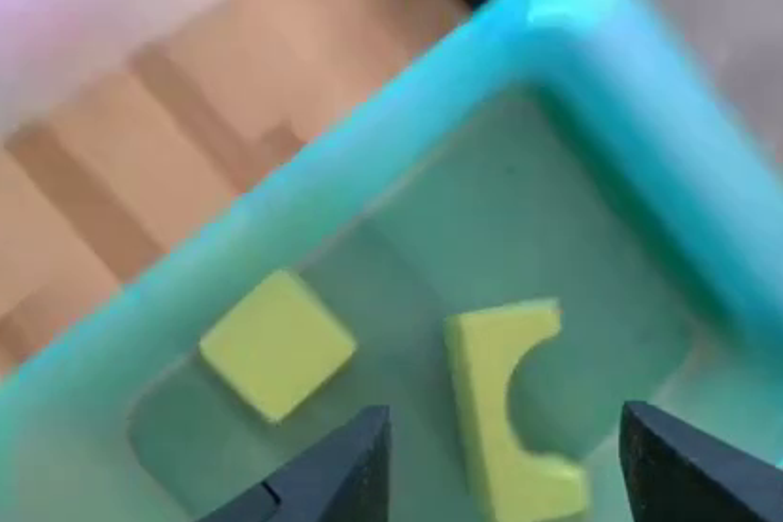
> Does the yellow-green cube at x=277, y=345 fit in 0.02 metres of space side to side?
no
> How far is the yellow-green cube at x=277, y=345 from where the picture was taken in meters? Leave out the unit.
0.161
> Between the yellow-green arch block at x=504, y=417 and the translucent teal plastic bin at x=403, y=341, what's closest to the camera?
yellow-green arch block
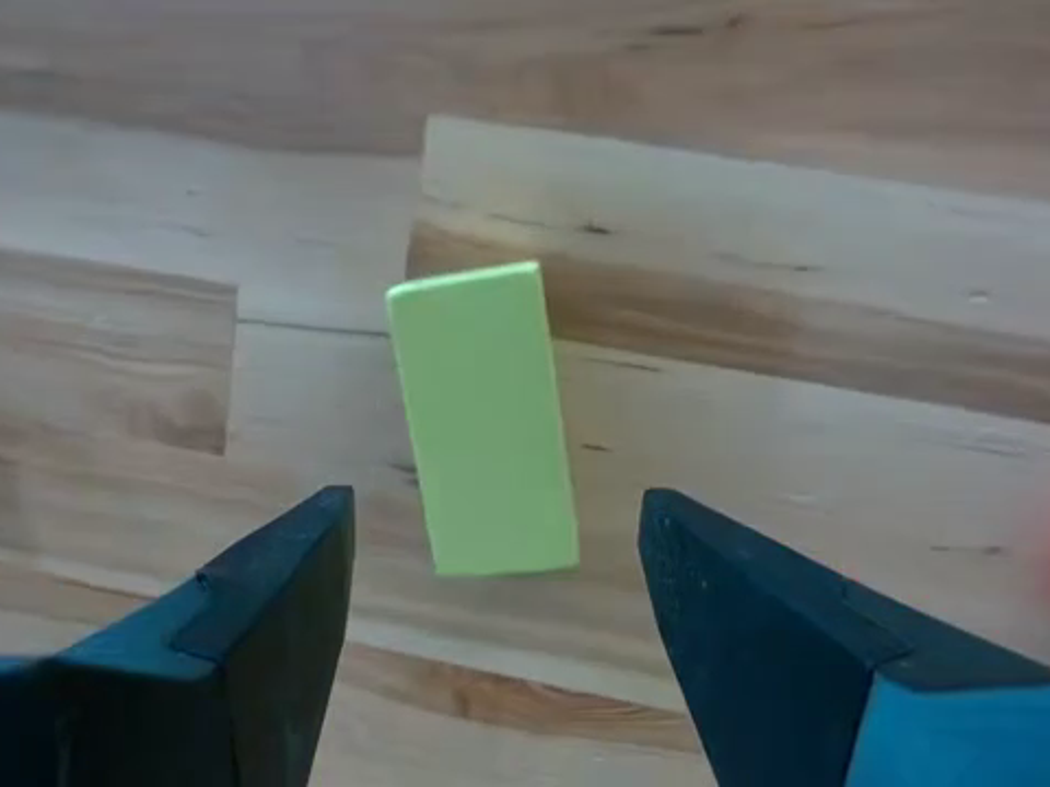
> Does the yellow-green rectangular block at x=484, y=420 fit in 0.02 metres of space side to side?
no
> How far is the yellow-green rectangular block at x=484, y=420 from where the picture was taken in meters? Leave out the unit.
0.142
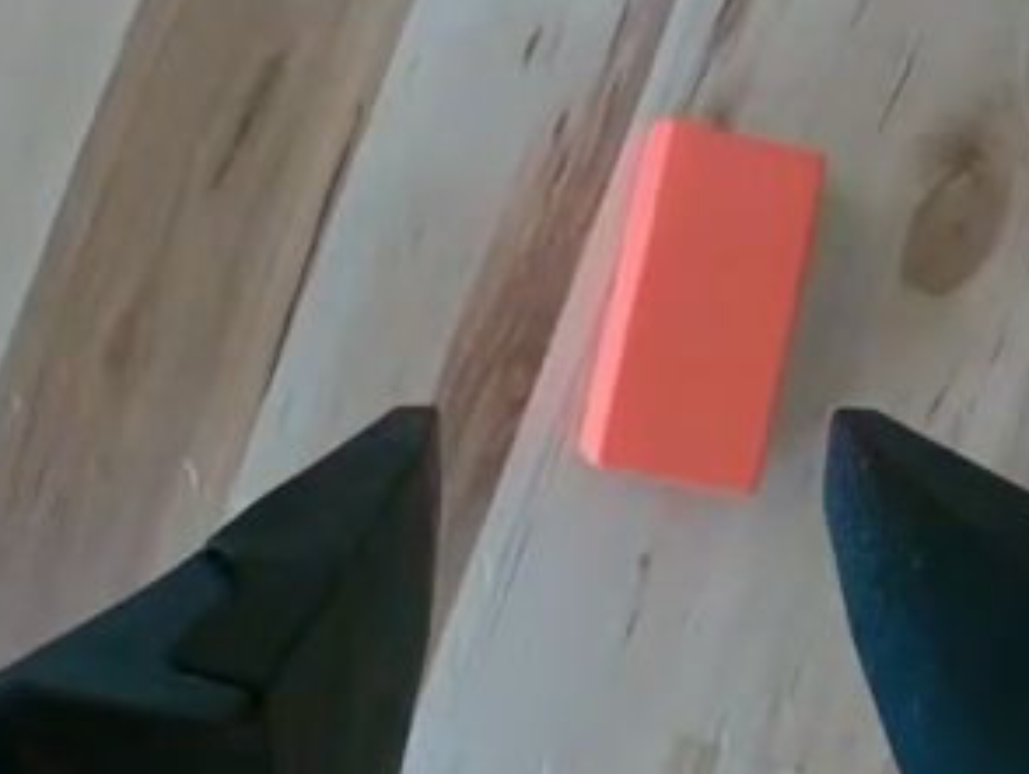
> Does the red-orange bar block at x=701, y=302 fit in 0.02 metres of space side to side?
no
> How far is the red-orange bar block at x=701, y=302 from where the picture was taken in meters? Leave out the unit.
0.192
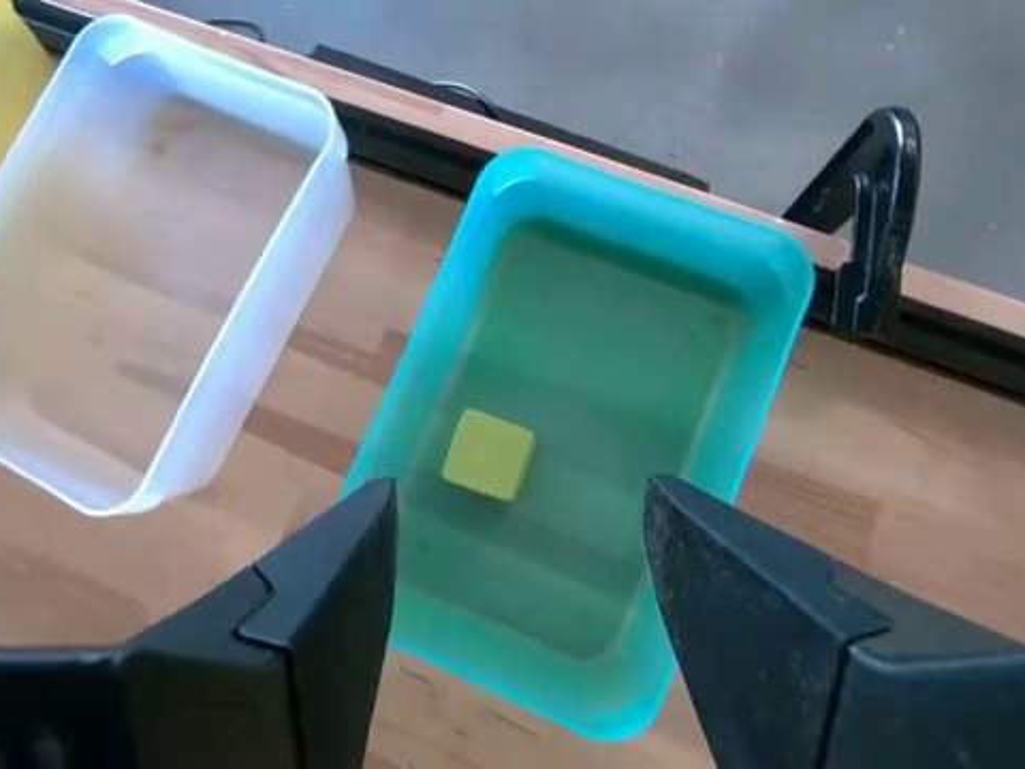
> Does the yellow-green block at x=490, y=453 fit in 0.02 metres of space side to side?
no
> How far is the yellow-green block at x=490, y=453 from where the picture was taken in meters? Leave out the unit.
0.279
